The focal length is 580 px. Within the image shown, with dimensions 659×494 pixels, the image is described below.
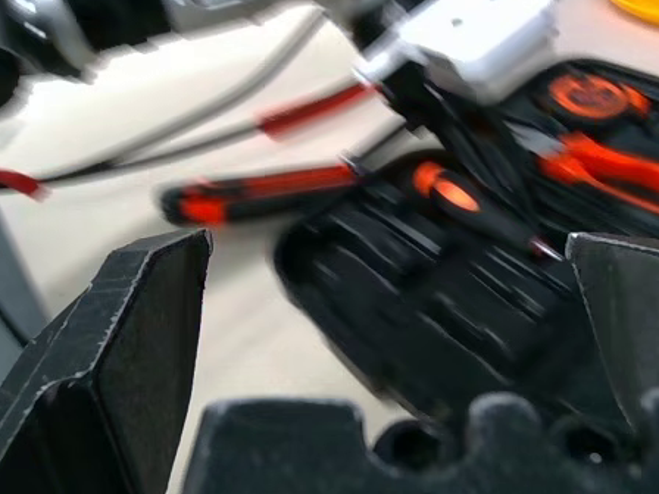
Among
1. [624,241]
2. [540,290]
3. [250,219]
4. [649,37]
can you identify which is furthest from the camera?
[649,37]

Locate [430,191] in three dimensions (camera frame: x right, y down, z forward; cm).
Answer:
(5.0, -2.8, 28.8)

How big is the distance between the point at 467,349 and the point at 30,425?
0.203 m

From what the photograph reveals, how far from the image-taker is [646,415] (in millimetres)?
52

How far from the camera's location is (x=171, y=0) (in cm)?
24.7

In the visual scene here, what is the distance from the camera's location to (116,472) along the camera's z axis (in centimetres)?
6.6

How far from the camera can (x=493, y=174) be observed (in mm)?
277

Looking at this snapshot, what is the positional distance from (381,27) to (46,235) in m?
0.241

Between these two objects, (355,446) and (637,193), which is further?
(637,193)

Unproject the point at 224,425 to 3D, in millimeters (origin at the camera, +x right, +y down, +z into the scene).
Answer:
(-9, 16, 52)

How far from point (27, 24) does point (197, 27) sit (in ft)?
0.235

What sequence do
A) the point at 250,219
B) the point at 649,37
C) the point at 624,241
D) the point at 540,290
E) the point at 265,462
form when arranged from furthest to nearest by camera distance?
the point at 649,37
the point at 250,219
the point at 540,290
the point at 624,241
the point at 265,462

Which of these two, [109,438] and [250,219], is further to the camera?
[250,219]

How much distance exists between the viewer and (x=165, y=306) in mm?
80

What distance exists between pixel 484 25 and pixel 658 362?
0.661ft

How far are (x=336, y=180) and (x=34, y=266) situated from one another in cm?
18.7

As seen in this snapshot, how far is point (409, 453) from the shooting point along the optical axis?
0.196 ft

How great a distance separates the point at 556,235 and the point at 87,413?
0.239m

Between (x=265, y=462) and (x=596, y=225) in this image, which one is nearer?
(x=265, y=462)

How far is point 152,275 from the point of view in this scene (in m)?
0.076

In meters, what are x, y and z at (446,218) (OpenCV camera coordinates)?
(0.057, -0.014, 0.281)

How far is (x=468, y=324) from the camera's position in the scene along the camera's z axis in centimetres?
24.5

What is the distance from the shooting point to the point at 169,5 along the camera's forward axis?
0.821 ft
